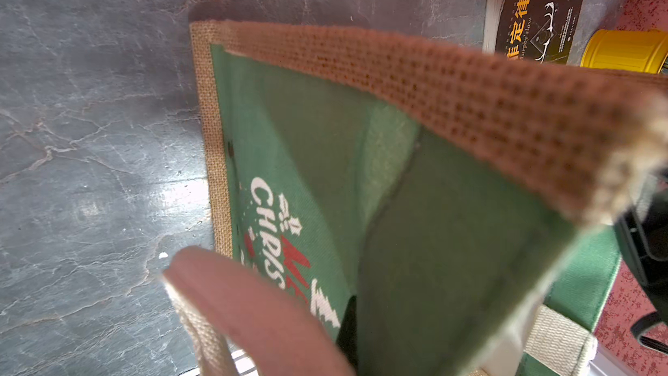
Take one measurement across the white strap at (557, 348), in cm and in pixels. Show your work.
Physical size ≈ 4.3 cm
Edges: (547, 366), (574, 322)
Size in the image = √((574 - 547)² + (366 - 322)²) = 52 px
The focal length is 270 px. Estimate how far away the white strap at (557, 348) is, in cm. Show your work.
Distance = focal length × physical size / size in the image = 270 × 4.3 / 52 = 22.3 cm
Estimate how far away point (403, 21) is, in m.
0.29
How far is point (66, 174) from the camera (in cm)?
18.8
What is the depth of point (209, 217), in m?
0.25
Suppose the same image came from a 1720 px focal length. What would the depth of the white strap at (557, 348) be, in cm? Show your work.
Distance = focal length × physical size / size in the image = 1720 × 4.3 / 52 = 142.2 cm
